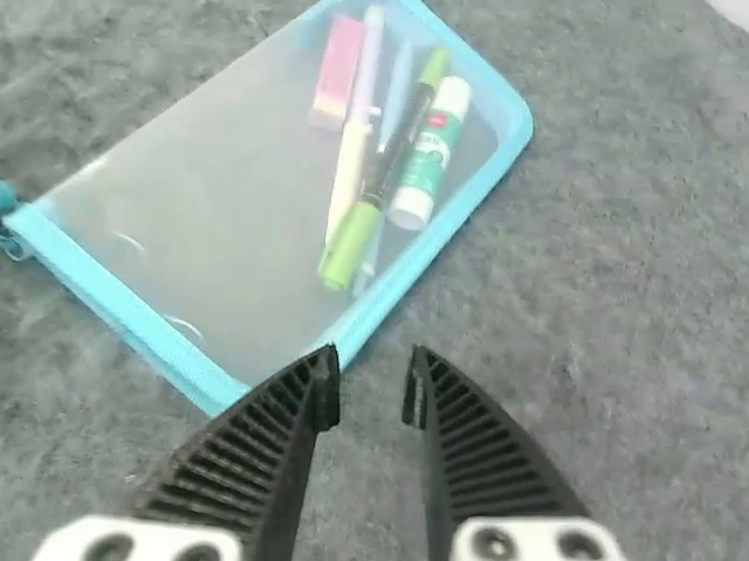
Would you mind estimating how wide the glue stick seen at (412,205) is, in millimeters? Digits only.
19
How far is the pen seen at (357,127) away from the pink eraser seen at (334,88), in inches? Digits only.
1.0
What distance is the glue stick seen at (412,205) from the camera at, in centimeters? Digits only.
26.1
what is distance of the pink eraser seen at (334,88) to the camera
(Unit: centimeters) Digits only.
27.1
